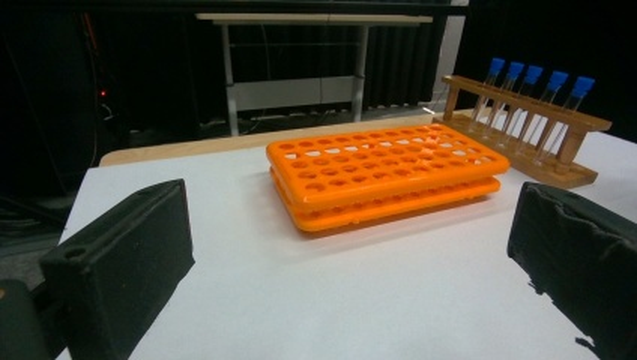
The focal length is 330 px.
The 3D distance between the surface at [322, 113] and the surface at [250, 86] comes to 0.82 m.
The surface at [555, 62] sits 1.13 m from the camera.
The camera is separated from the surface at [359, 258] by 0.28 m.
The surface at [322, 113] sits 2.47 m from the camera.
